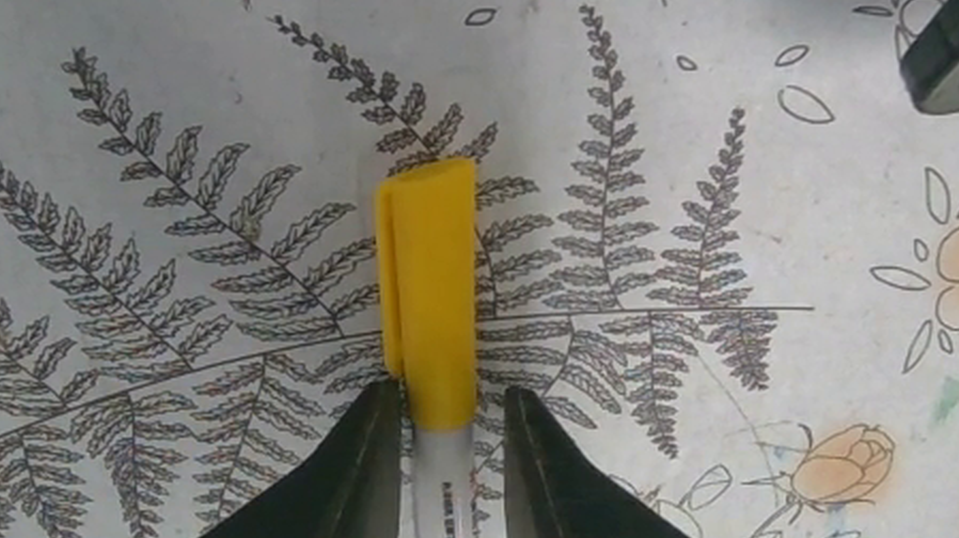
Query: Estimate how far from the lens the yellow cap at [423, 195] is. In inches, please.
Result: Around 5.1 inches.
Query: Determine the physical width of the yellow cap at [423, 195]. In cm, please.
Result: The yellow cap at [423, 195]: about 1.4 centimeters.
